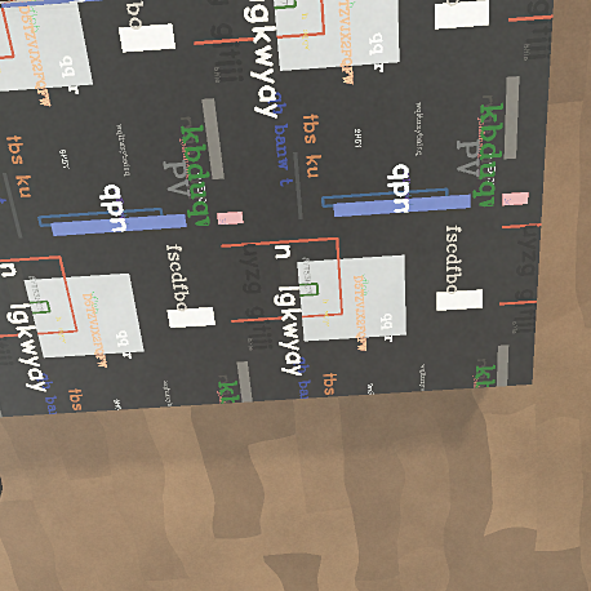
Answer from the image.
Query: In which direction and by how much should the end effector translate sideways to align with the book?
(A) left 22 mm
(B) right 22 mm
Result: A
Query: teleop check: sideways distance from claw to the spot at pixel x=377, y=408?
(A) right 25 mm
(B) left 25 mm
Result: A
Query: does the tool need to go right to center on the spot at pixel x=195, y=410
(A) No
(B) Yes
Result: A
